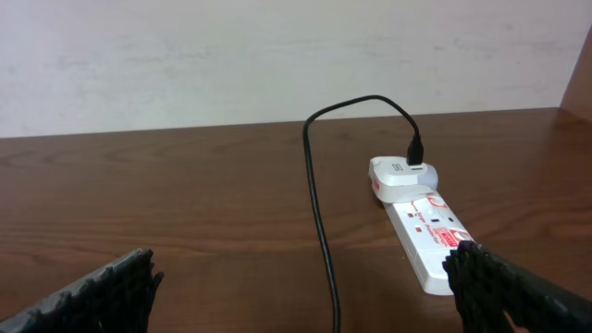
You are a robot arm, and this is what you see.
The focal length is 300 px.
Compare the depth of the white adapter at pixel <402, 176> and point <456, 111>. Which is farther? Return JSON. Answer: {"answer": "point <456, 111>"}
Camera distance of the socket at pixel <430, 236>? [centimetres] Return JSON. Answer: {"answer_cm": 29.8}
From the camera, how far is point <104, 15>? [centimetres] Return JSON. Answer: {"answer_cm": 51.3}
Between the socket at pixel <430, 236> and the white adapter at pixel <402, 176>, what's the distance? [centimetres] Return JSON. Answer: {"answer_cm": 6.9}
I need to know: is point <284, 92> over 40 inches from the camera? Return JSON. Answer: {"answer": false}
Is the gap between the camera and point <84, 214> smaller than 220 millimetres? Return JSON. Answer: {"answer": false}
